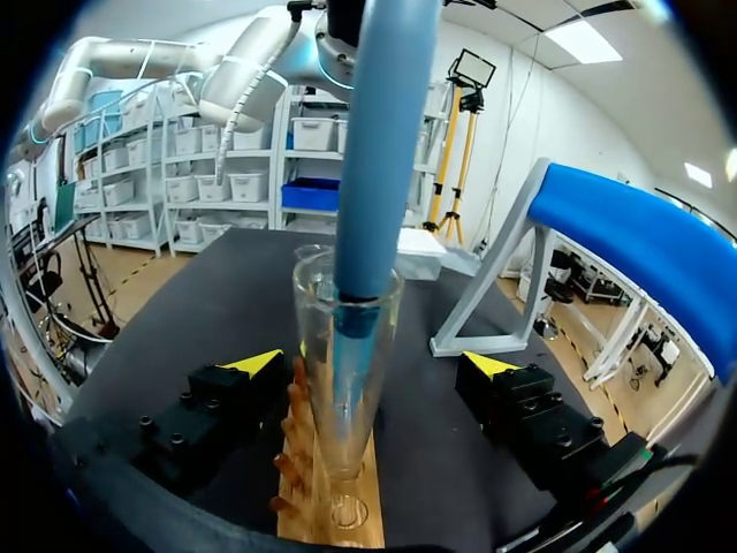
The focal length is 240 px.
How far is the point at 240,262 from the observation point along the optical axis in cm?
44.9

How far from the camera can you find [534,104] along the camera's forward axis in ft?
5.800

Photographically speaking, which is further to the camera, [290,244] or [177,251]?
[177,251]

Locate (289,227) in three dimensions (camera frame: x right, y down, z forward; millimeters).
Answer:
(-700, -348, 1923)

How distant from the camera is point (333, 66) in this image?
206mm

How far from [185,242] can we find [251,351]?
2.281 metres

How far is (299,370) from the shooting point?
184mm

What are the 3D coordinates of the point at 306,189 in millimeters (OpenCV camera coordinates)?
(-464, -553, 1582)

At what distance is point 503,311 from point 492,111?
7.792 ft

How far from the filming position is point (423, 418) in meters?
0.215

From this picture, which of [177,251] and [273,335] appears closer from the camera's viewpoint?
[273,335]

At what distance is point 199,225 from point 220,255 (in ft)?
5.652

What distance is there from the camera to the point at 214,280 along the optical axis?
37.7 cm

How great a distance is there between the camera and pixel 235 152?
1.466 meters

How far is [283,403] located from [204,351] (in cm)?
12.9

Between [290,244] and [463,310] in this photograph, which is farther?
[290,244]

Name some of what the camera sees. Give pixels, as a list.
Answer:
- glass test tube (341, 392)

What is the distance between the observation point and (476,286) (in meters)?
0.263
